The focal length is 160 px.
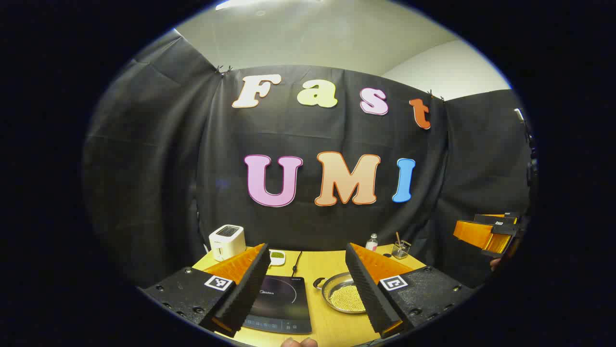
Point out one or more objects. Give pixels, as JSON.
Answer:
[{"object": "cooktop", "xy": [281, 305]}]

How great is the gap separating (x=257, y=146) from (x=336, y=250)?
2.682 feet

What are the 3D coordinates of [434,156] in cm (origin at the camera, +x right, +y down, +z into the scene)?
(89.5, -16.0, 81.1)

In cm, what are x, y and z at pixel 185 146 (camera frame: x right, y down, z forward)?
(-69.5, -19.3, 65.4)

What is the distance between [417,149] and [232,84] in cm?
135.3

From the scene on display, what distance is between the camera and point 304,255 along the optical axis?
756mm

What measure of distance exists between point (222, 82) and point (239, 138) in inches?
23.25

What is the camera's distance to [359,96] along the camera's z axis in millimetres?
808

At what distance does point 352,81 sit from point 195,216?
4.602ft

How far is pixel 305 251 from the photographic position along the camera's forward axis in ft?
2.61

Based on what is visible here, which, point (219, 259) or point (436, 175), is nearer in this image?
point (219, 259)

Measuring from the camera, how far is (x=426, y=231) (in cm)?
80.9

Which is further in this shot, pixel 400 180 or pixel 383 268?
pixel 400 180

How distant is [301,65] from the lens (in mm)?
808

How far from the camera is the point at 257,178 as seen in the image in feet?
2.56

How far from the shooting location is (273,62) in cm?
121.5

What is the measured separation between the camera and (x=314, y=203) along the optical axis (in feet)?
2.61

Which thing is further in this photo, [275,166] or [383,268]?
[275,166]
